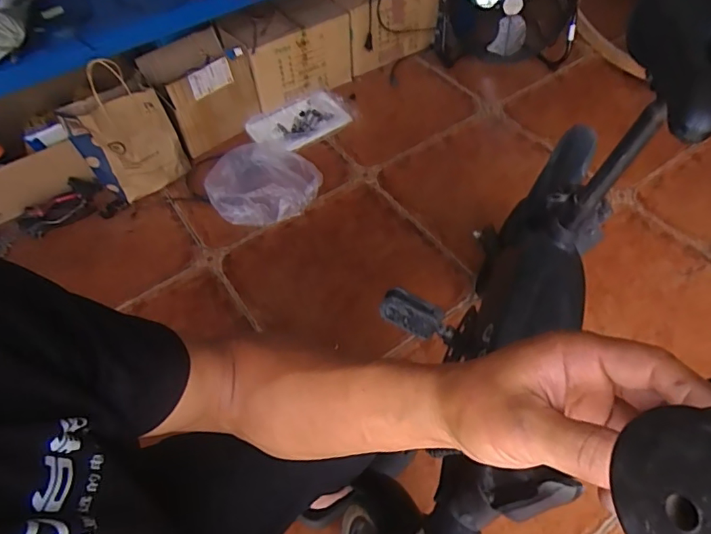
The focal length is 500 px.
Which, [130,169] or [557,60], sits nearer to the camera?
[130,169]

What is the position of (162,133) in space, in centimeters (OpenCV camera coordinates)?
(-50.7, -34.9, 130.1)

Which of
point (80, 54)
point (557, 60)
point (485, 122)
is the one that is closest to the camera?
point (80, 54)

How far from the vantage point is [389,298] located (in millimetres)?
708

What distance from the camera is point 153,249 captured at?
4.195ft

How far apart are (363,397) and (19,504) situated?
0.597 ft

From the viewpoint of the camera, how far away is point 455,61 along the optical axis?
5.593 ft

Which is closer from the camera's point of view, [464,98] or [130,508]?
[130,508]

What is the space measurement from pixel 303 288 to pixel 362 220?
0.23 m

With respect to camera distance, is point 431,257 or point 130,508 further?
point 431,257

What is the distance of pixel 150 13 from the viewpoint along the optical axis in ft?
3.94

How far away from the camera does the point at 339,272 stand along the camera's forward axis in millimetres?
1252

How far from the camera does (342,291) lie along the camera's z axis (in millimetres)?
1242

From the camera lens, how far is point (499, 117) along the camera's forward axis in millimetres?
1500

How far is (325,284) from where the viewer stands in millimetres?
1250

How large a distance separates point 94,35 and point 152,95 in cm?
17.7

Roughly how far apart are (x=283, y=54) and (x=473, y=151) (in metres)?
0.62

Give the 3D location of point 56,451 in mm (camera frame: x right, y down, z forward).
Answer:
(-146, 90, 244)

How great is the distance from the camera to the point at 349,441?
1.074ft

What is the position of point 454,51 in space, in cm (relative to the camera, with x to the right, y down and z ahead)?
(34.0, -73.6, 169.5)

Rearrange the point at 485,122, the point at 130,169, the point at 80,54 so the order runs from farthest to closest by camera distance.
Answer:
the point at 485,122, the point at 130,169, the point at 80,54

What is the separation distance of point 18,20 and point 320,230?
789 millimetres

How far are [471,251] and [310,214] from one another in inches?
17.23
